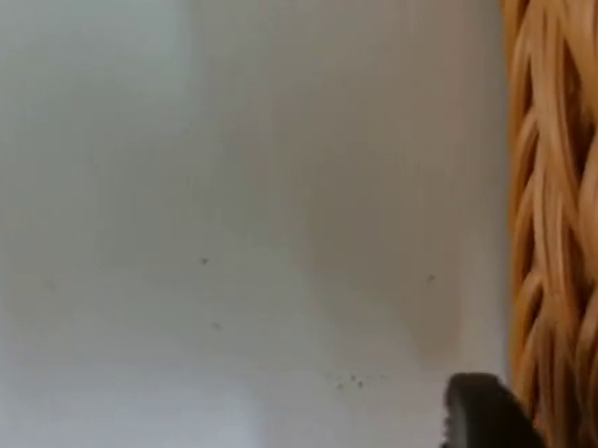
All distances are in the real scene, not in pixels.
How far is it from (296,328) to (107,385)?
2.9 cm

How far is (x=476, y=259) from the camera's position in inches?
5.16

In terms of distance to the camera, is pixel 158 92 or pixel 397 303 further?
pixel 397 303

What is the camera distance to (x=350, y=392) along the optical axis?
134 mm

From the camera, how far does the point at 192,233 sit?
0.390 feet

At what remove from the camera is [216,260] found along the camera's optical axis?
0.397 feet

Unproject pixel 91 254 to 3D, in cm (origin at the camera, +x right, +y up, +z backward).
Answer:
(-2.8, -0.4, -11.4)

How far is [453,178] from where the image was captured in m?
0.127

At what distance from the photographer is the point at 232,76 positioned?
0.378 ft

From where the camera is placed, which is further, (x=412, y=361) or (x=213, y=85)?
(x=412, y=361)

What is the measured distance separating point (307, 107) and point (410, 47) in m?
0.017

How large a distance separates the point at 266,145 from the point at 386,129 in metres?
0.018

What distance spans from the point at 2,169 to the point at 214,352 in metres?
0.041

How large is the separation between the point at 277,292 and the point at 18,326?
37 mm

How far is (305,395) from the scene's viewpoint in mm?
131

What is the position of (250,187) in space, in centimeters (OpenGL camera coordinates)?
(-0.7, 0.5, -12.0)

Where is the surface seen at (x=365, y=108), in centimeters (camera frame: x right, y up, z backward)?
(1.0, 1.7, -12.3)

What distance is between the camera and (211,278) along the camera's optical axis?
0.398 feet

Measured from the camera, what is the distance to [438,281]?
0.132 m

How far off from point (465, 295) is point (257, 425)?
0.038 m
